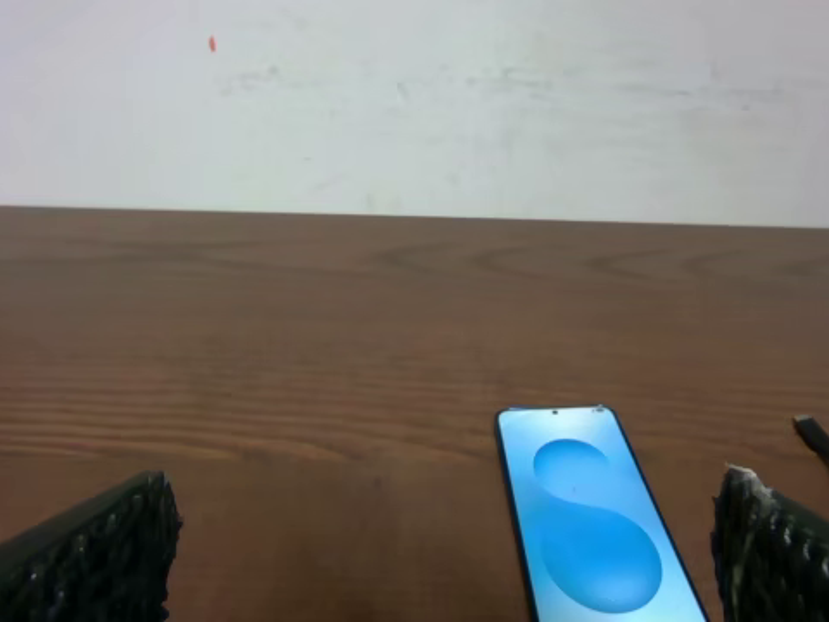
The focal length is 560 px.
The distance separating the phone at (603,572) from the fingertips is 19.5 centimeters.
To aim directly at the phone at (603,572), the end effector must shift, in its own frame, down.
